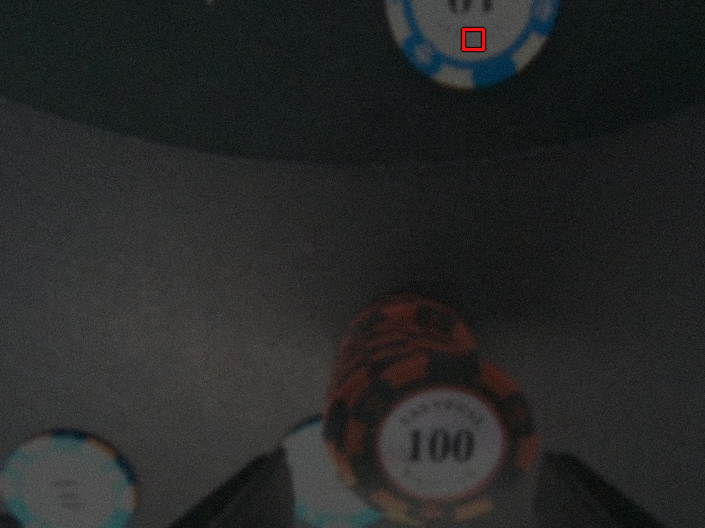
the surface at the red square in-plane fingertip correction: 1 cm to the right / 8 cm up
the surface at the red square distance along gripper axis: 6 cm
